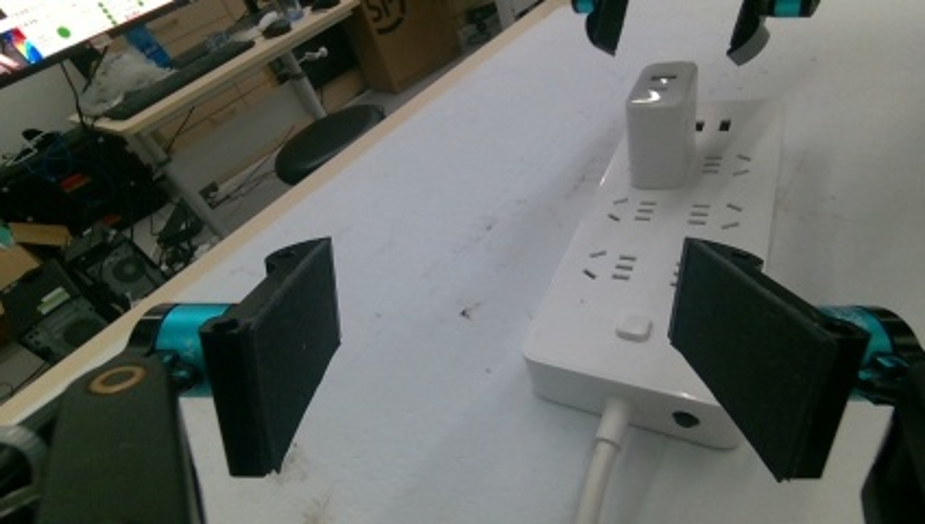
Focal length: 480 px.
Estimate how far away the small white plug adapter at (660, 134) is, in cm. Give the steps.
Real span ≈ 6.3 cm
Edge pixels: (659, 189), (662, 65)
Apparent span = √((662 - 659)² + (189 - 65)²) = 124 px
Distance from the camera = focal length × real span / apparent span = 480 × 6.3 / 124 = 24.4 cm
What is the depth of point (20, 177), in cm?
202.1
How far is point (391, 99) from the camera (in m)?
2.565
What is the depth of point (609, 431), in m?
0.178
